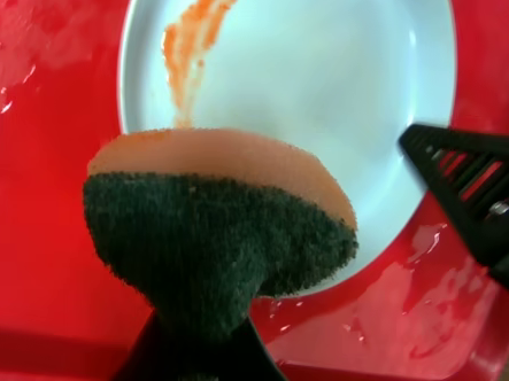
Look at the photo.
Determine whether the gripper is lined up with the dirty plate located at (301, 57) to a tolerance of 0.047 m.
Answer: no
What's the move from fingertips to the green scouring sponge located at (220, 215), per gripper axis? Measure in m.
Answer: right by 0.004 m, up by 0.038 m and back by 0.016 m
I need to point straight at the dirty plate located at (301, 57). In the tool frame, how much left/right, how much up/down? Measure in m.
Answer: right by 0.049 m and up by 0.044 m
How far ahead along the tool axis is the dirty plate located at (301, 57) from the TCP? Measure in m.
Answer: about 0.118 m
